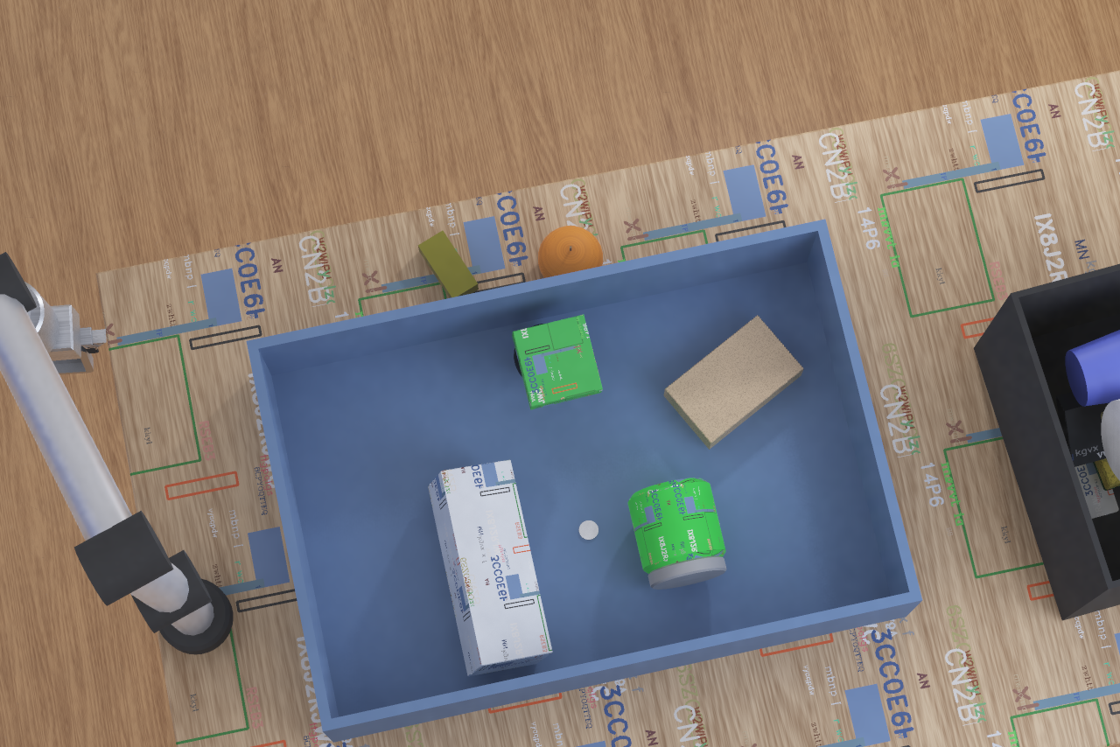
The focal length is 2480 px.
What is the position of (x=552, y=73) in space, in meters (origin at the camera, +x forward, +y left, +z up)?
(3.520, 0.011, 0.426)

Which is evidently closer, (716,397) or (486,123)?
(716,397)

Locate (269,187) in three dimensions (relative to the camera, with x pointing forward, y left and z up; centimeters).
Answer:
(348.0, 40.7, 26.1)

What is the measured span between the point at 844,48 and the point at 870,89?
0.071 metres

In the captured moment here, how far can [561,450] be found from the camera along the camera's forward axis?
8.487 feet

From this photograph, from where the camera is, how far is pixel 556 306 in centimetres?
258.5

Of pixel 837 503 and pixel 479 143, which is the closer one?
pixel 837 503

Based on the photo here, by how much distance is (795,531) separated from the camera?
8.422 feet

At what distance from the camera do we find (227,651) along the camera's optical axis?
2541mm

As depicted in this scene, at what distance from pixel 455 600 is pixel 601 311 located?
1.142ft

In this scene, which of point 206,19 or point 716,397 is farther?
point 206,19

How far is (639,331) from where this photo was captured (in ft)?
8.584

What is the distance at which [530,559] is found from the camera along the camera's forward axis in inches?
98.22

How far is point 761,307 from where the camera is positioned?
8.605ft

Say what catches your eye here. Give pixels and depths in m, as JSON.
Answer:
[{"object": "coin", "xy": [588, 530], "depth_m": 2.565}]

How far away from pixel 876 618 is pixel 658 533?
0.784 ft

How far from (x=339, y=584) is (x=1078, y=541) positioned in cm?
74.8

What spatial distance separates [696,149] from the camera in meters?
3.494
